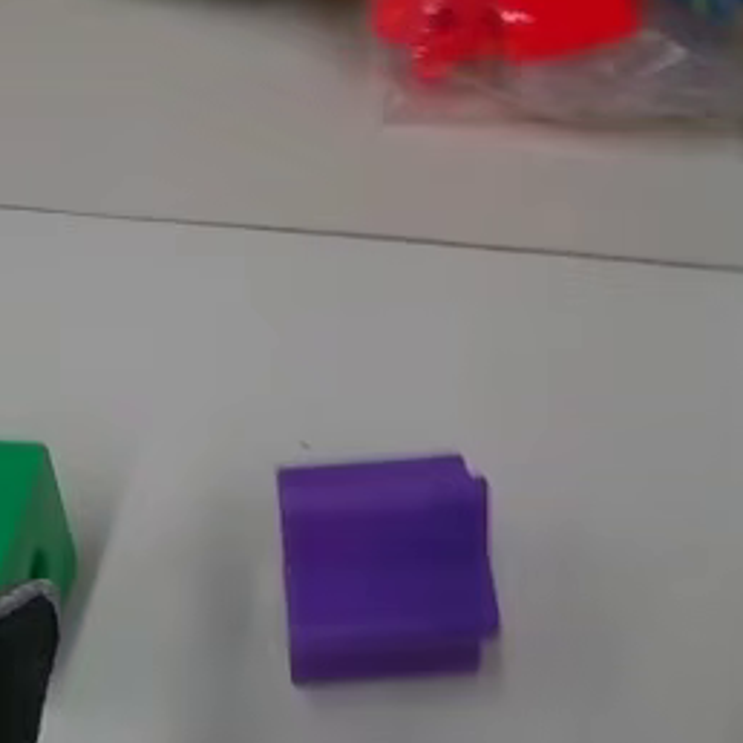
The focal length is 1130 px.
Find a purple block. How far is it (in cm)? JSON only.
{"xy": [390, 568], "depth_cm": 16.4}
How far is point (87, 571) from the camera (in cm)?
18.1
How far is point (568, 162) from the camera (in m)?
0.272
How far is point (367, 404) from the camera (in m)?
0.210
